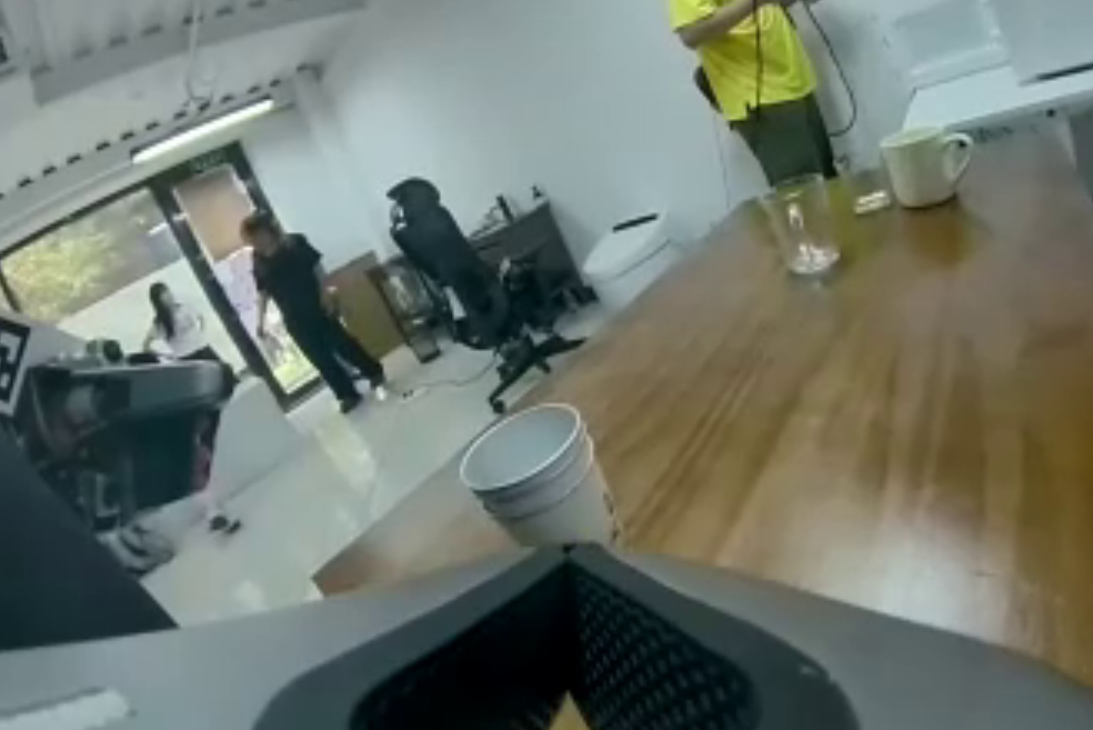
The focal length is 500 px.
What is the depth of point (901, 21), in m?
1.159
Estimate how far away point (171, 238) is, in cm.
395.3
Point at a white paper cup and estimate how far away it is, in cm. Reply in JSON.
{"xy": [538, 471], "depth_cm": 23.7}
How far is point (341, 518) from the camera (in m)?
2.086
